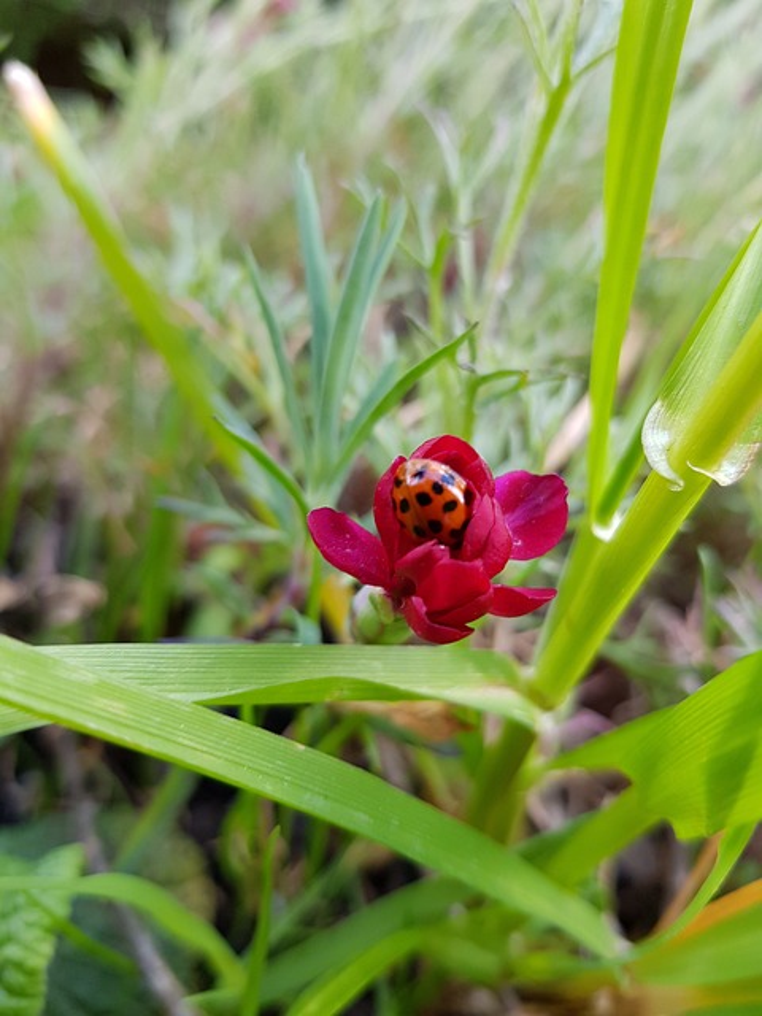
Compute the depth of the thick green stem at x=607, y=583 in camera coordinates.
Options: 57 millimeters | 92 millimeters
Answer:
92 millimeters
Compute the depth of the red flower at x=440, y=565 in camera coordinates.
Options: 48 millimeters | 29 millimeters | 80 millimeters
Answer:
80 millimeters
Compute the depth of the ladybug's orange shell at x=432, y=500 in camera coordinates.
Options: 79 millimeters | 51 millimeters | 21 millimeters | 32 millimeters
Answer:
79 millimeters
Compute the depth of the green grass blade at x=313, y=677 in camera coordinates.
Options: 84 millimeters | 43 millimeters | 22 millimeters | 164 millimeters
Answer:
84 millimeters
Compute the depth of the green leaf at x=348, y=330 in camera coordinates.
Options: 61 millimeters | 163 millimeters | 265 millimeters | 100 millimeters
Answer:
100 millimeters
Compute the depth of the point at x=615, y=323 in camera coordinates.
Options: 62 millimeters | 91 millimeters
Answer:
91 millimeters
